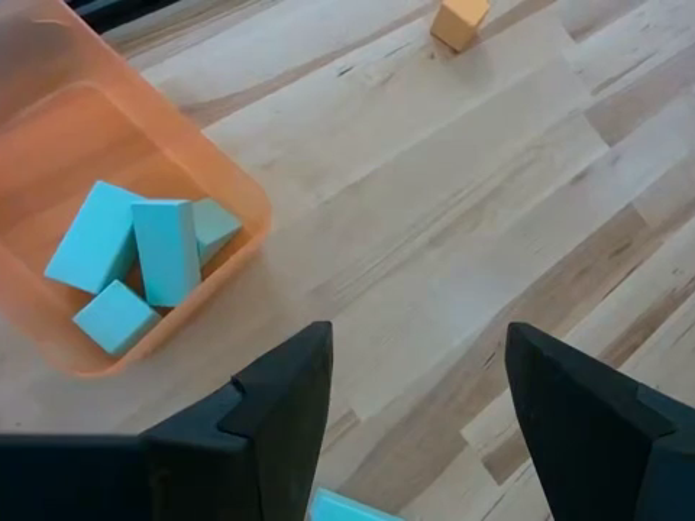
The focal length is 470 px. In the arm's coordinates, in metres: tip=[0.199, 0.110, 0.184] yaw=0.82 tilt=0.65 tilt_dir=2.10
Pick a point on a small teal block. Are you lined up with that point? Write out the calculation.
Small teal block: at (118, 317)
Where the gripper would land if lowered vertically: (335, 377)
Error right in the image ≈ -0.123 m
Error up in the image ≈ 0.030 m
Image right, in the arm's axes = (cos(yaw), sin(yaw)) = (cos(0.82), sin(0.82)) = (0.682, 0.731)
Image up, in the arm's axes = (-sin(yaw), cos(yaw)) = (-0.731, 0.682)
Move = error right × image right + error up × image up = -0.123 × (0.682, 0.731) + 0.030 × (-0.731, 0.682) = (-0.106, -0.069) m
Target = tip + move = (0.199, 0.110) + (-0.106, -0.069) = (0.093, 0.041) m
Distance to move = √((-0.106)² + (-0.069)²) = 0.126 m
Lined up (within 0.02 m)? 0.126 ≥ 0.02, so no
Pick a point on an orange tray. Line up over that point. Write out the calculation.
Orange tray: at (44, 120)
Where the gripper would land if lowered vertically: (335, 377)
Error right in the image ≈ -0.192 m
Error up in the image ≈ 0.160 m
Image right, in the arm's axes = (cos(yaw), sin(yaw)) = (cos(0.82), sin(0.82)) = (0.682, 0.731)
Image up, in the arm's axes = (-sin(yaw), cos(yaw)) = (-0.731, 0.682)
Move = error right × image right + error up × image up = -0.192 × (0.682, 0.731) + 0.160 × (-0.731, 0.682) = (-0.248, -0.031) m
Target = tip + move = (0.199, 0.110) + (-0.248, -0.031) = (-0.049, 0.079) m
Distance to move = √((-0.248)² + (-0.031)²) = 0.250 m
Lined up before the move (within 0.02 m)? 0.250 ≥ 0.02, so no
